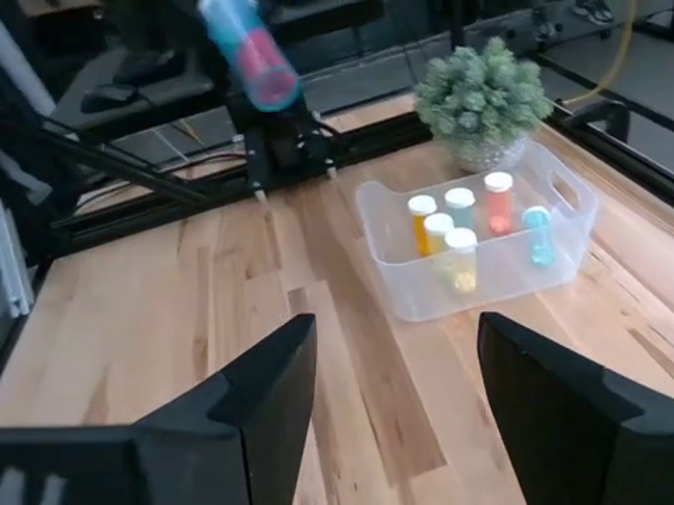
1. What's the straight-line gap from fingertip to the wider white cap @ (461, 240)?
29.8 centimetres.
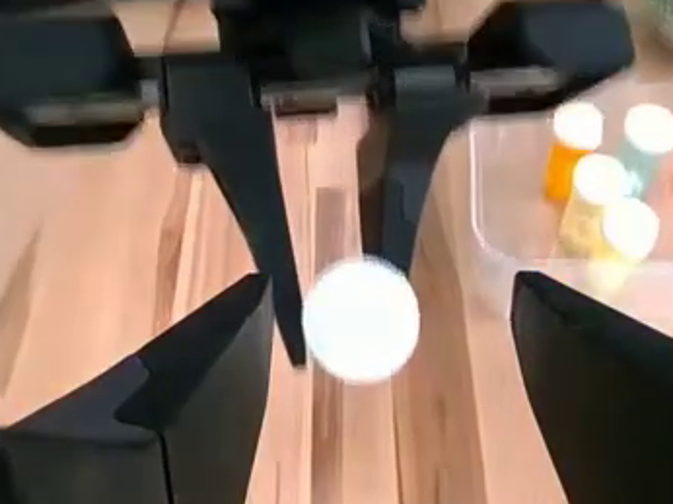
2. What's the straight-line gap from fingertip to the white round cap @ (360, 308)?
3.6 centimetres.
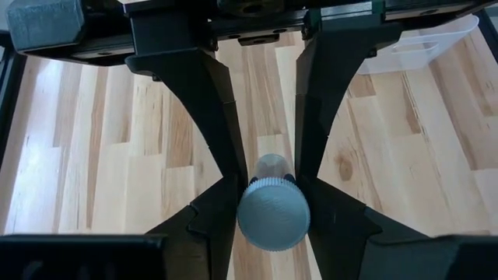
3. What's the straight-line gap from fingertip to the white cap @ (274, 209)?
2.2 centimetres.
